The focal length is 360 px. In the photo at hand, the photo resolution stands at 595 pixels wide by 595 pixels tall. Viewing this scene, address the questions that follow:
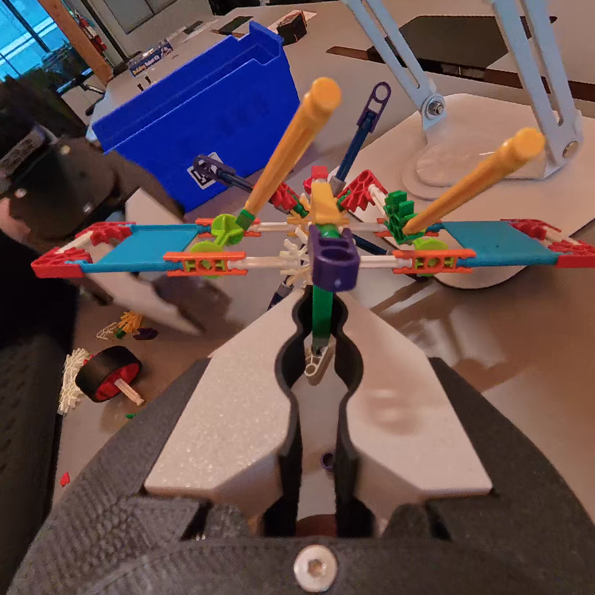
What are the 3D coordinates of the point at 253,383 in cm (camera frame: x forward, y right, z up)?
(8.5, -1.0, -2.1)

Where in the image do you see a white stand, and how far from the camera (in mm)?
(493,128), 298 mm

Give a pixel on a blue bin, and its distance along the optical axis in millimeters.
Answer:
(209, 114), 405 millimeters

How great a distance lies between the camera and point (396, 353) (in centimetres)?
9.3

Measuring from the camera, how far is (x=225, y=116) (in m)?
0.410

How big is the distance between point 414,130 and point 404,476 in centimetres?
36.5

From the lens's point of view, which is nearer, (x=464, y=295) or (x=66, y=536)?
(x=66, y=536)

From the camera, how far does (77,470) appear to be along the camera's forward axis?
0.874 ft

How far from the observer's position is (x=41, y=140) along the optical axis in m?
0.254

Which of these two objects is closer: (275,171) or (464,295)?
(275,171)

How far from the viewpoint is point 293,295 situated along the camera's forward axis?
12.3cm

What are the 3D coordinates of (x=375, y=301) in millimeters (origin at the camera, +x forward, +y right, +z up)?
(242, 55, -4)

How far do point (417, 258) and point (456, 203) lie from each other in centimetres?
5.1

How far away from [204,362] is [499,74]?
424mm

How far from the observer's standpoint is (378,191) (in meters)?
0.196

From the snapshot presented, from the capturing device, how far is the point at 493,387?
0.170 metres

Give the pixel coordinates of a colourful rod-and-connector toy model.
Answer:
[330, 259]

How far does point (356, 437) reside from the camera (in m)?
0.070

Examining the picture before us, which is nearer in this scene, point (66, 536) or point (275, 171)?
point (66, 536)

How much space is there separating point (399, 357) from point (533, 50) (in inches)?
16.94
